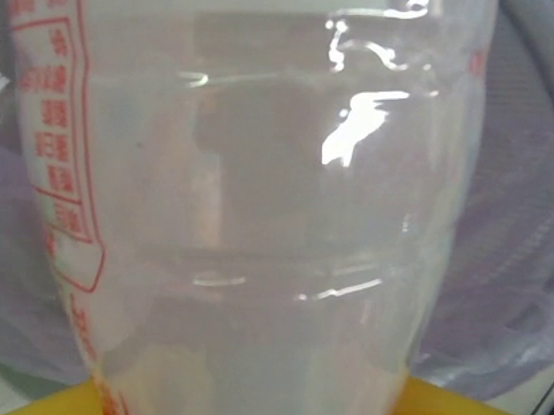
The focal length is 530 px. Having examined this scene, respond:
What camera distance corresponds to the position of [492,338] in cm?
14.3

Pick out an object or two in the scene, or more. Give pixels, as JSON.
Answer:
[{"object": "clear plastic bottle", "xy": [250, 198]}]

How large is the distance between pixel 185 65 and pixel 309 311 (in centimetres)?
2.7

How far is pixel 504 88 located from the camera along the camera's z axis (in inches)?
9.06

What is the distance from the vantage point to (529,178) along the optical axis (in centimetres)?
21.3

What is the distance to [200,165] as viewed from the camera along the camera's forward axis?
0.169 ft

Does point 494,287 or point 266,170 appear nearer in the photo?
point 266,170

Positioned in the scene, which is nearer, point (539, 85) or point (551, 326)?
point (551, 326)

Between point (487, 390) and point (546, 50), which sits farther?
point (546, 50)

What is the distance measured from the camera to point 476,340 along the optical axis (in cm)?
14.5

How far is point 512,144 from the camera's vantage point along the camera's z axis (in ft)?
0.723

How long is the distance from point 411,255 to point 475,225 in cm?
17.2

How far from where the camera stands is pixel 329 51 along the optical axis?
0.052 metres

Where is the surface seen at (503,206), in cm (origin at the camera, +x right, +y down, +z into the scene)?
(9.0, 0.0, 21.6)

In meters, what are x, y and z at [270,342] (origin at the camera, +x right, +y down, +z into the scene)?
(-0.001, 0.013, 0.052)

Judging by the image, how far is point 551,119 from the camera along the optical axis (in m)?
0.213

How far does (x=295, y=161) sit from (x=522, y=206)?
18.2 centimetres
